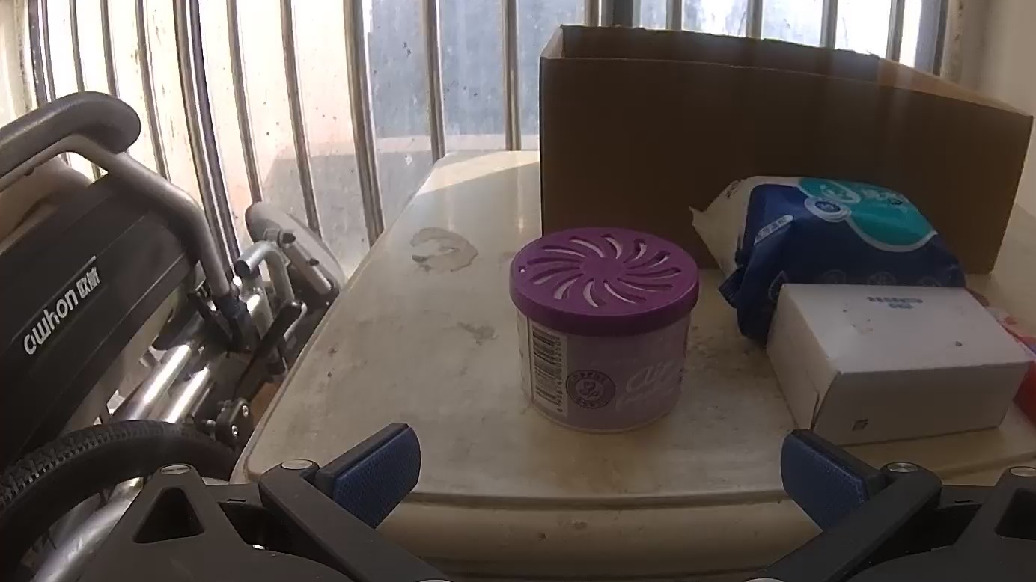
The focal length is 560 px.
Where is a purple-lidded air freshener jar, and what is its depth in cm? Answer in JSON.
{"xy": [605, 302], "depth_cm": 19.2}
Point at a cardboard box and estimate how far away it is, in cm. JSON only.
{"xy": [650, 120], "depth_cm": 27.9}
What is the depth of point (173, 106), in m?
0.859
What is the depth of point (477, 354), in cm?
26.1
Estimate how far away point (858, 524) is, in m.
0.073
